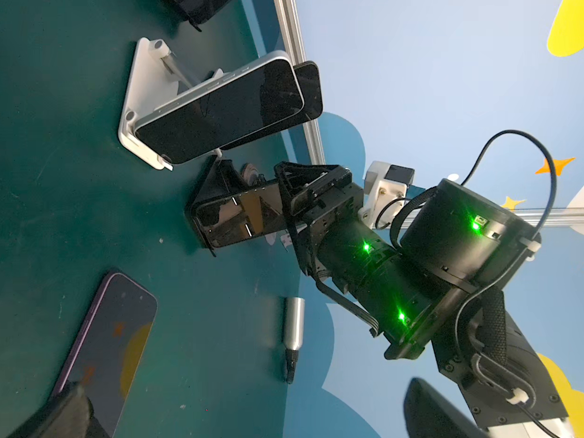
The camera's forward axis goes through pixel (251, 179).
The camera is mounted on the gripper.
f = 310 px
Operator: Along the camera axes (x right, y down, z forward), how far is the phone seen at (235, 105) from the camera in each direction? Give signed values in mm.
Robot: (-8, -85, 270)
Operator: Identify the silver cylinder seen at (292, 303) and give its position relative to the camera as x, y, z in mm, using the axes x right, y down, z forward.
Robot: (114, 207, 770)
